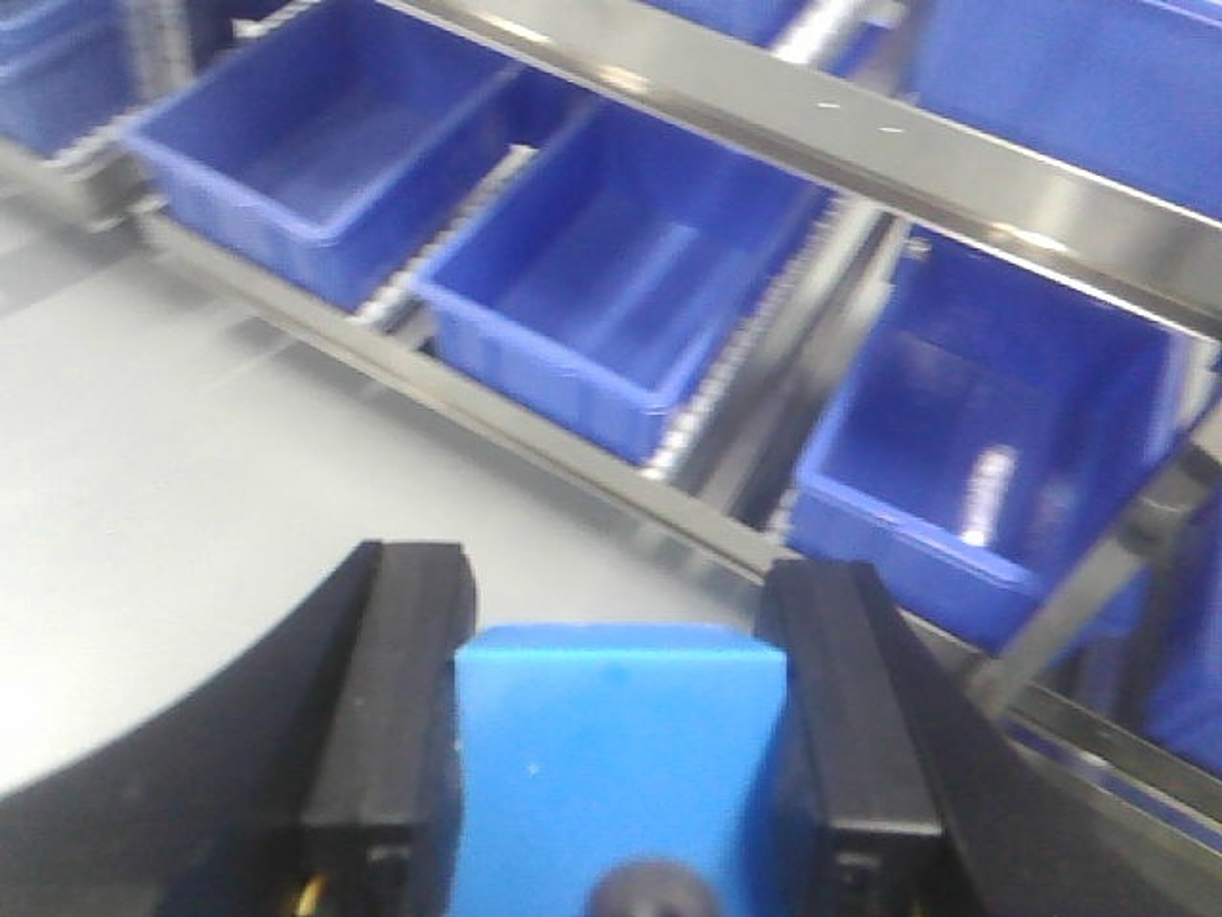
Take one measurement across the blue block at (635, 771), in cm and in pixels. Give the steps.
Physical size ≈ 3.1 cm
Edge pixels: (463, 767), (757, 775)
Apparent size = √((757 − 463)² + (775 − 767)²) = 294 px
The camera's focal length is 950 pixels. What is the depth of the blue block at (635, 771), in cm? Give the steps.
Depth = focal length × physical size ÷ apparent size = 950 × 3.1 ÷ 294 = 10.0 cm
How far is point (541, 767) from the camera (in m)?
0.10
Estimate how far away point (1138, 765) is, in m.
0.92
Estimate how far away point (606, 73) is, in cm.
86.7
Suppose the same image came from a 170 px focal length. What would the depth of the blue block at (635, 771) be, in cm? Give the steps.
Depth = focal length × physical size ÷ apparent size = 170 × 3.1 ÷ 294 = 1.8 cm
